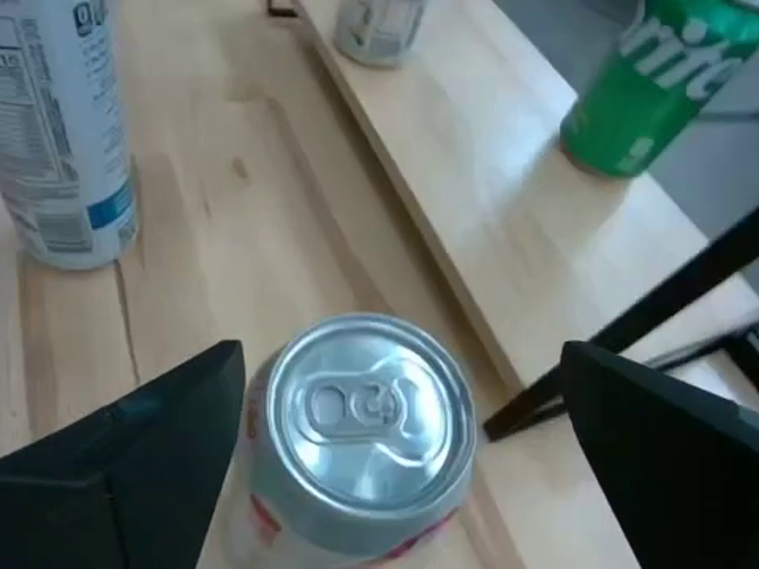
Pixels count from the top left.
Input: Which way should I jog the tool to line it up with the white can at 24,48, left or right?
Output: left
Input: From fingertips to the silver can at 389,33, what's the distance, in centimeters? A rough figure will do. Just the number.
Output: 29
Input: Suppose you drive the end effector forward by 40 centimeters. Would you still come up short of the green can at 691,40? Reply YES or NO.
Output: NO
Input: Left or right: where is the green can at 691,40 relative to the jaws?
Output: right
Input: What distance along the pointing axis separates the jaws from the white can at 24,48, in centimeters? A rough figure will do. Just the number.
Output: 9
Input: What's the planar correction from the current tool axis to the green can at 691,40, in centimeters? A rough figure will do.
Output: 16 right / 8 up
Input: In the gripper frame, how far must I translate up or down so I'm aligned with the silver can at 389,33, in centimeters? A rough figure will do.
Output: 9 up
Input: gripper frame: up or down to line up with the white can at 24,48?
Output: up
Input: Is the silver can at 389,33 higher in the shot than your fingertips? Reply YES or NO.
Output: YES
